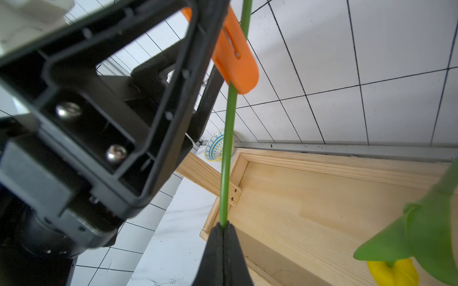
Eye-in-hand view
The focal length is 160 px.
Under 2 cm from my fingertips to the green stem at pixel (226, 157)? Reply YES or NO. NO
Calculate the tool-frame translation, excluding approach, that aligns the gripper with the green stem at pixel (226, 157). right by 0.1 cm, up by 4.3 cm
